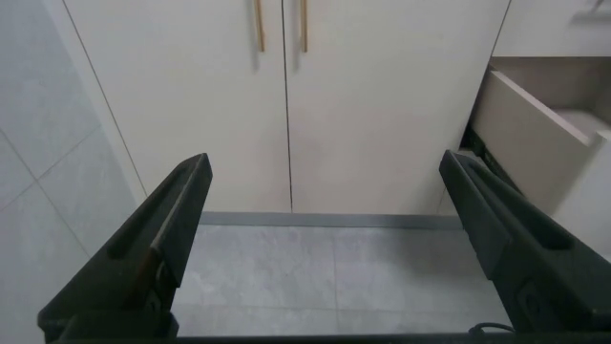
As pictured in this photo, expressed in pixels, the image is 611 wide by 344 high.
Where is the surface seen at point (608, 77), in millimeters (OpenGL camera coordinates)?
(711, 228, -720)

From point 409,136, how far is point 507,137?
0.651 feet

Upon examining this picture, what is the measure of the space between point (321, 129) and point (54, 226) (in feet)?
1.88

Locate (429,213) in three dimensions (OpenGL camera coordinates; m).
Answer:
(0.356, -0.107, -0.884)

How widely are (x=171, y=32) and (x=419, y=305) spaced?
84.3cm

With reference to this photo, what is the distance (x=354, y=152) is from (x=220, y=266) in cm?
48.4

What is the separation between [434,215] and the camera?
88.5 centimetres

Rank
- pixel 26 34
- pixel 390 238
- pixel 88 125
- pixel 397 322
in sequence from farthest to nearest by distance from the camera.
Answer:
pixel 390 238, pixel 397 322, pixel 88 125, pixel 26 34

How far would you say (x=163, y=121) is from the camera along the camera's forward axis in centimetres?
70.9

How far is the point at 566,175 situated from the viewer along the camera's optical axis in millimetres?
457

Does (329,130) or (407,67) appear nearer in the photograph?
(407,67)

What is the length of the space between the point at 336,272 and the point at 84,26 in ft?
2.61

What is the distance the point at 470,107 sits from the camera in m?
0.68

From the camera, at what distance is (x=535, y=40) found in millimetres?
593

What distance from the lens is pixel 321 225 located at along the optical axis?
0.97 meters

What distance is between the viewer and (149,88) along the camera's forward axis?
0.66 meters

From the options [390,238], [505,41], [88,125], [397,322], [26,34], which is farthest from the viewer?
[390,238]

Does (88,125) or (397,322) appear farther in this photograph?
(397,322)

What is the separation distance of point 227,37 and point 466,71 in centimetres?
48.3

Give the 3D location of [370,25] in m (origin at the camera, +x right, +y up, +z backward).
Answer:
(0.125, 0.282, -0.581)

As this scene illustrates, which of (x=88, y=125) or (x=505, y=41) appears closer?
(x=505, y=41)

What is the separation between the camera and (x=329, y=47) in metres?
0.61

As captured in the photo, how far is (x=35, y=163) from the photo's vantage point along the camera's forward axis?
0.55 m
